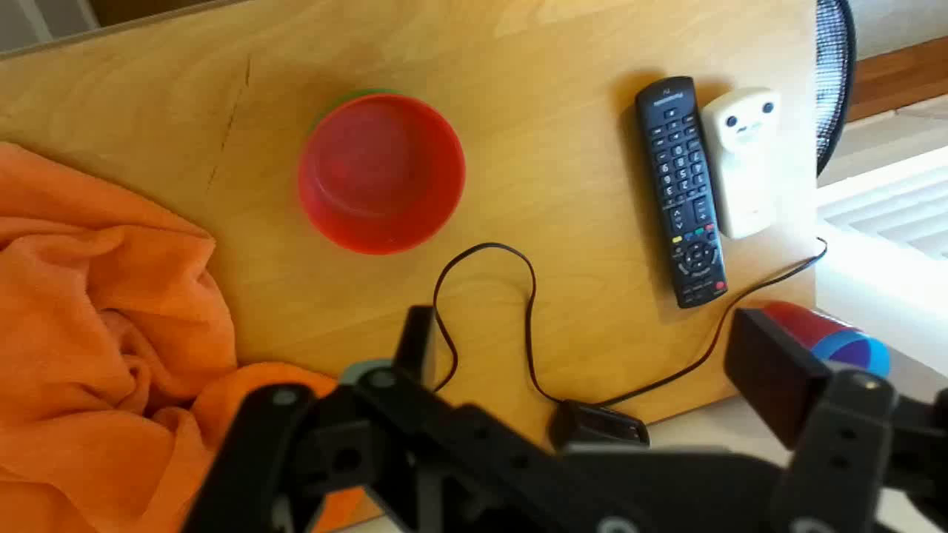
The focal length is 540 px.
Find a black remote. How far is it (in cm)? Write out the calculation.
Location: (666, 104)
Edges: (656, 196), (711, 186)
Apparent size = √((711 − 656)² + (196 − 186)²) = 56 px
Real size ≈ 5.0 cm
Depth = focal length × real size / apparent size = 540 × 5.0 / 56 = 48.2 cm
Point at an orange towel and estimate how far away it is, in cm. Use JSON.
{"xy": [116, 328], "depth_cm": 40.0}
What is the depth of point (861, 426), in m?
0.09
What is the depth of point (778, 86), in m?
0.49
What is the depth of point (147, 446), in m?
0.40
